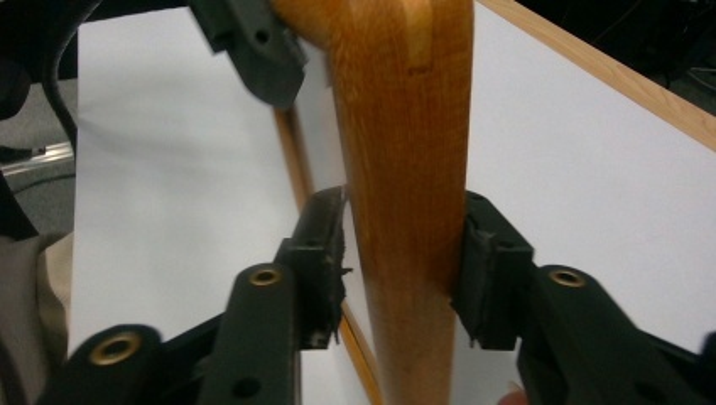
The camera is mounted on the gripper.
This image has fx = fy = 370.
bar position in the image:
(409, 169)
